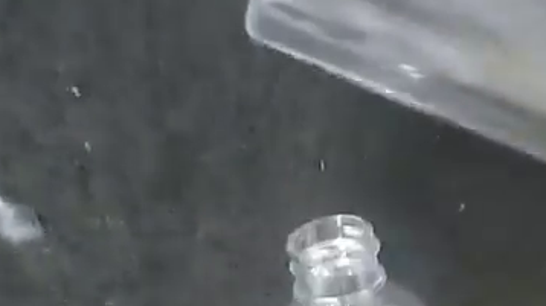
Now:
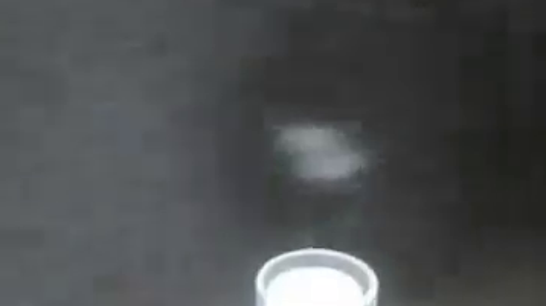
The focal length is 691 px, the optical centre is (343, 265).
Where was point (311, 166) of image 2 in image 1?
[10, 234]
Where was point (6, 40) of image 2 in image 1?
out of view
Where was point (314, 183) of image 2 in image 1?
[11, 247]
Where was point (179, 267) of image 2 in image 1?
out of view
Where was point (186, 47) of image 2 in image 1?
out of view
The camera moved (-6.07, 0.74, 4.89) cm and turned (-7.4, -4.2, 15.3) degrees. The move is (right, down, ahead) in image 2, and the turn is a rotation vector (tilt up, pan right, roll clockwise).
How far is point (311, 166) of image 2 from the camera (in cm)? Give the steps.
Match in image 1: (10, 234)
Lens distortion: small
With the camera's turn undone = (10, 234) rotated by (7.4, 4.2, -15.3) degrees = (60, 228)
Shift in x = 60 - 311 = -251 px
Pixels from centre = 60 - 343 = -283 px
Depth = (focal length * move right - pixels from centre * move ahead) / shift = (691 * (-6.07) - (-283) * 4.89) / (-251) = (-4194.37 - (-1383.87)) / (-251) = -2810.5 / (-251) = 11.2 cm
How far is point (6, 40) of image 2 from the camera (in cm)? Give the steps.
Match in image 1: out of view, so can't triangulate
Depth: about 9.7 cm
